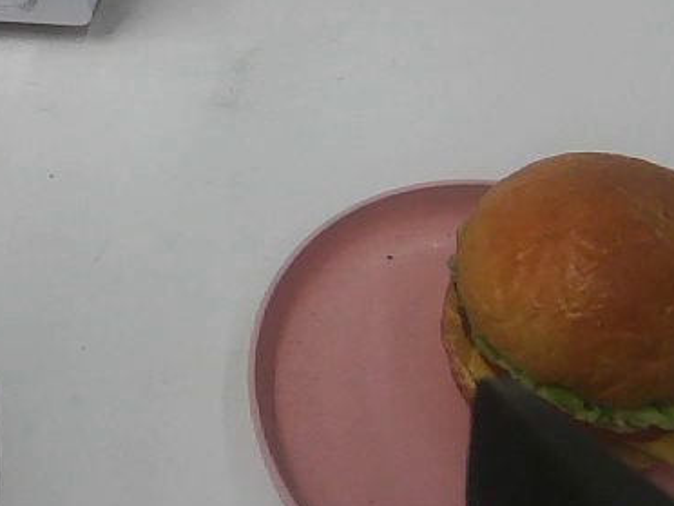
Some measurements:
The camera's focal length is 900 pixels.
> How far are the fingers' ends from the pink plate @ x=352, y=403? Report lengths in cm.
26.4 centimetres.
> Hey, is the burger @ x=600, y=296 within 37 centimetres of your fingertips right now?
Yes.
